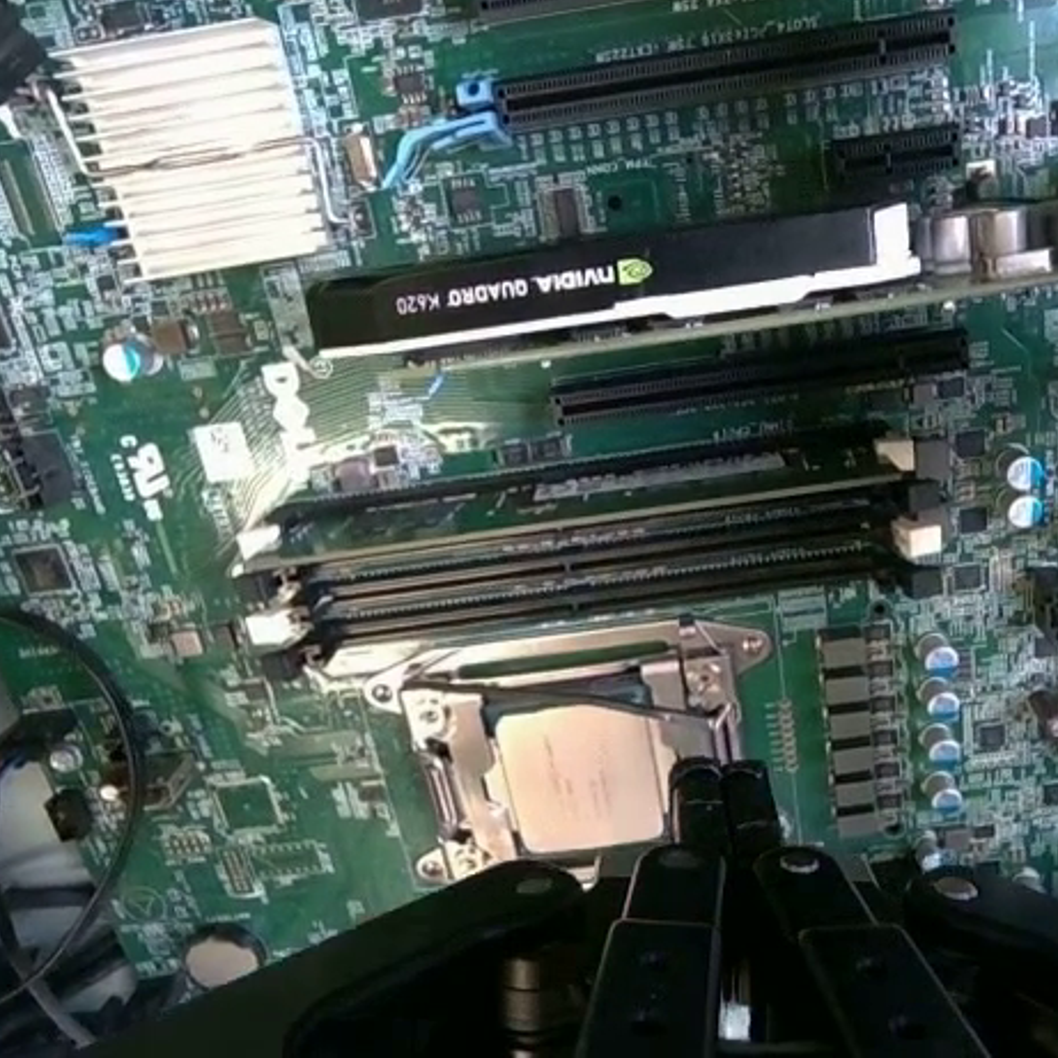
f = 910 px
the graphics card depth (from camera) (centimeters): 12.8
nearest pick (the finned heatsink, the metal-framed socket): finned heatsink
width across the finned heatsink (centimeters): 4.6
